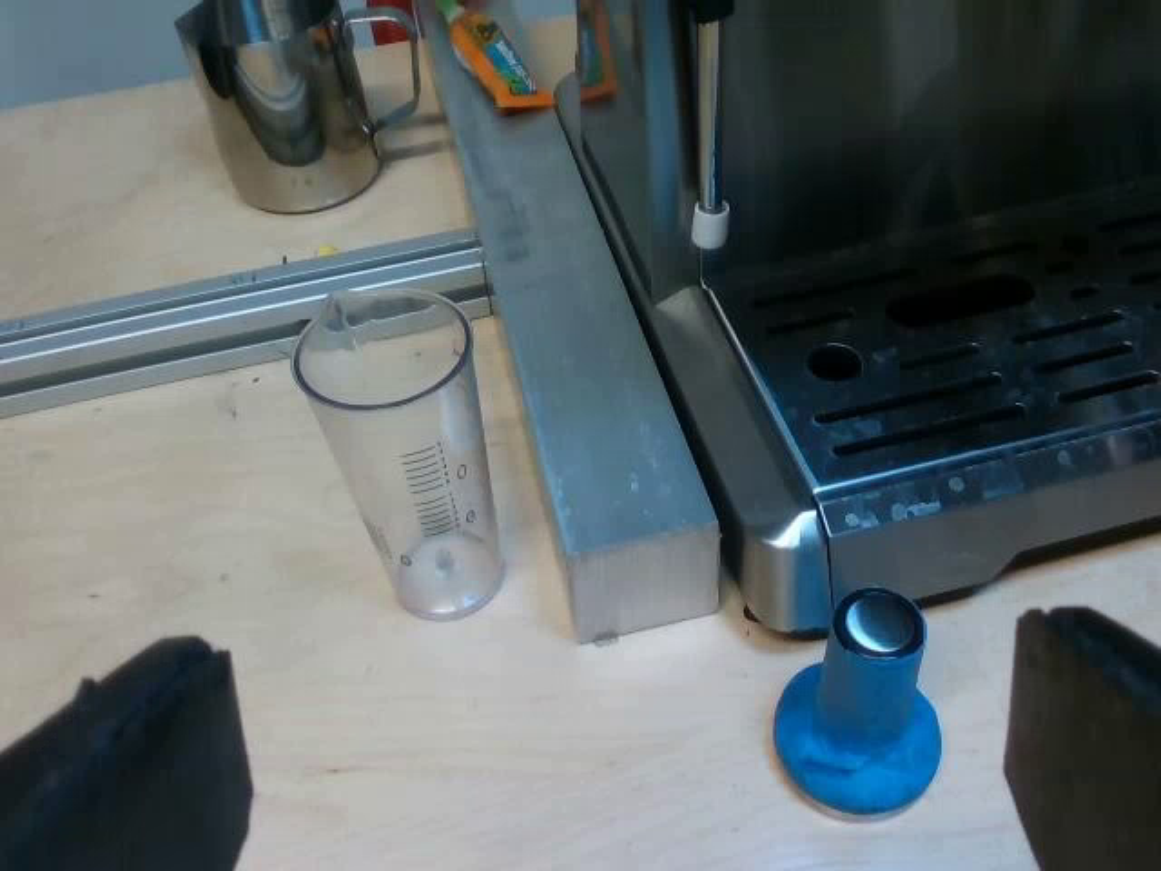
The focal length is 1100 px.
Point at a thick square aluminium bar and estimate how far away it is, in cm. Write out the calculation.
Location: (581, 362)
Edge pixels: (503, 333), (629, 301)
Apparent size = √((629 − 503)² + (333 − 301)²) = 130 px
Real size ≈ 5.1 cm
Distance = focal length × real size / apparent size = 1100 × 5.1 / 130 = 43.2 cm
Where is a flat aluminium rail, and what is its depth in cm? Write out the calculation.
Location: (182, 327)
Edge pixels: (229, 275), (248, 366)
Apparent size = √((248 − 229)² + (366 − 275)²) = 93 px
Real size ≈ 4.1 cm
Distance = focal length × real size / apparent size = 1100 × 4.1 / 93 = 48.5 cm
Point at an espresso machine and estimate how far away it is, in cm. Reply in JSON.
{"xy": [873, 109], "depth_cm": 39.1}
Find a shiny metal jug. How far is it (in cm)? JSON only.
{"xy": [291, 109], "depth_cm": 53.5}
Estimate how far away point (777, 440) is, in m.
0.367
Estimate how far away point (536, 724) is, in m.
0.364
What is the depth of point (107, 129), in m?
0.644
